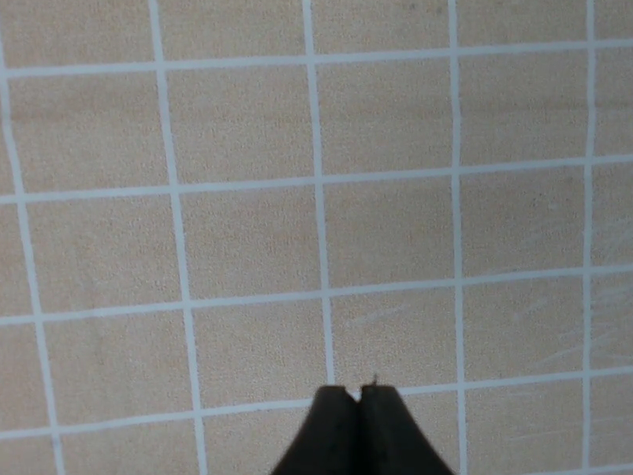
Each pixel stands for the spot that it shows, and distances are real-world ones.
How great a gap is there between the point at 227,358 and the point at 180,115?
0.082 meters

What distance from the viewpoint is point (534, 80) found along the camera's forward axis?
9.36 inches

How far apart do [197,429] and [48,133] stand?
108 mm

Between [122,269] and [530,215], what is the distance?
139mm

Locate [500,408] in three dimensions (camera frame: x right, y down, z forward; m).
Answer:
(0.067, 0.062, 0.256)

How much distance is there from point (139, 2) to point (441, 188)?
0.366 feet

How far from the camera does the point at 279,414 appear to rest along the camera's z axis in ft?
0.812

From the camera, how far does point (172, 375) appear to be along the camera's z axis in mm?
241

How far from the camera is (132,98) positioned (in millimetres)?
225

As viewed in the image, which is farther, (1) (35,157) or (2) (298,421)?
(2) (298,421)

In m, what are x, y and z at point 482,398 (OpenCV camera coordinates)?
(0.060, 0.058, 0.254)

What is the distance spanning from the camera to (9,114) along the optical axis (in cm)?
22.3

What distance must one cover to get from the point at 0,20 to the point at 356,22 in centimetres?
10.7

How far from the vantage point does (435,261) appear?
0.801 ft

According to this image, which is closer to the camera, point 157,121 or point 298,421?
point 157,121

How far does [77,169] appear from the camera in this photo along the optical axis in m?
0.227

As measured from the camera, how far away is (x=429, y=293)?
246mm

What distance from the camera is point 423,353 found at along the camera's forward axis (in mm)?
249

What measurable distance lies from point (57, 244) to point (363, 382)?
4.39 inches

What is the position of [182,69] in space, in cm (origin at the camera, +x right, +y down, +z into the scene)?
(-4.1, -5.2, 22.5)
